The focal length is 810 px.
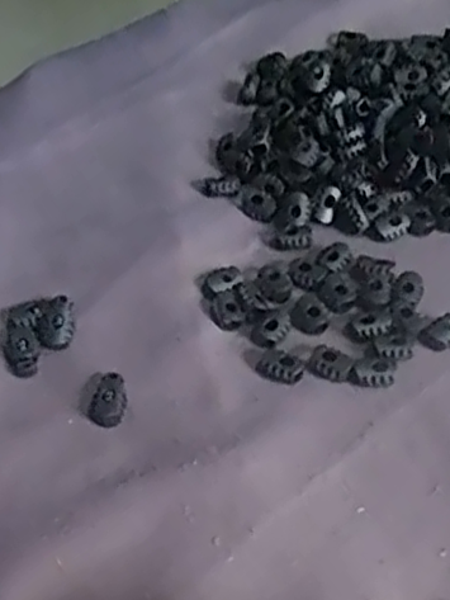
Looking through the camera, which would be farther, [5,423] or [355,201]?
[355,201]

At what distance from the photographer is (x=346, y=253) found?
0.465 metres

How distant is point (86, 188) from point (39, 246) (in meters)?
0.053

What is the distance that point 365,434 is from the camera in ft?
1.266

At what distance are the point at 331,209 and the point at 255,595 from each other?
0.243 meters

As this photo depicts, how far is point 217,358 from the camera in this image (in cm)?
41.6

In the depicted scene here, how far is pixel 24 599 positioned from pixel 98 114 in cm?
33.4

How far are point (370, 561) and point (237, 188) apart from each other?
0.832 feet

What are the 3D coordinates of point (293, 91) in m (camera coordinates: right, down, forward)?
(0.047, -0.142, 0.565)

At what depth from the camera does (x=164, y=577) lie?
1.085 feet

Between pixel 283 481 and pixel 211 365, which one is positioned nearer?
pixel 283 481

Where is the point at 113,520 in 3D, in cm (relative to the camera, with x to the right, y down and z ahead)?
(-4.9, 9.6, 34.9)

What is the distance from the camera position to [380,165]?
0.498 meters

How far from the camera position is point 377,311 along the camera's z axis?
43.5 centimetres

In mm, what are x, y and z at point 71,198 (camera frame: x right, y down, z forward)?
(-91, -60, 491)

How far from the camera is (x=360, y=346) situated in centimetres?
42.1

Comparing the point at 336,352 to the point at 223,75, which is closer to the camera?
the point at 336,352

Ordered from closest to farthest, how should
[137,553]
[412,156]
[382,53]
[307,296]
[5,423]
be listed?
[137,553] → [5,423] → [307,296] → [412,156] → [382,53]

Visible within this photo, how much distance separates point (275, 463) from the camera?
0.368 m

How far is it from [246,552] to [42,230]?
23.2 centimetres

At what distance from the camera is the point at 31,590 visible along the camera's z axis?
0.333m

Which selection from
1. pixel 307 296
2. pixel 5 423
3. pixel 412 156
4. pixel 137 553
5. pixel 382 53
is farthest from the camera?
pixel 382 53

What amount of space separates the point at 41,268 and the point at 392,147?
223 millimetres
